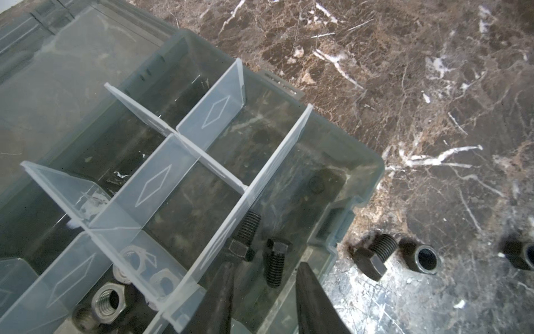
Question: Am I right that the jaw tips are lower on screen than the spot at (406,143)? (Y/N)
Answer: Y

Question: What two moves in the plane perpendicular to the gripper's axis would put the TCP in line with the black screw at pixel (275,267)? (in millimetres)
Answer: right by 8; down by 39

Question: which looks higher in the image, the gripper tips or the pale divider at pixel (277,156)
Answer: the pale divider at pixel (277,156)

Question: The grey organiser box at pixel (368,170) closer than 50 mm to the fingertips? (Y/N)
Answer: N

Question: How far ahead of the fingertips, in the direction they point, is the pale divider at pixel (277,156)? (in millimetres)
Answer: 54

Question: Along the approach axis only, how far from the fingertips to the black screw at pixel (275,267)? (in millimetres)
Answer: 31

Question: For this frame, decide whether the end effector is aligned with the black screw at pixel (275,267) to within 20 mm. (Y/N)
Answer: N

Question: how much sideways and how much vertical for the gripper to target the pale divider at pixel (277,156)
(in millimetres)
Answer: right by 9; up by 36

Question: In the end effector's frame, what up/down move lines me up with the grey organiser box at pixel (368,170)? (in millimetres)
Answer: up by 23

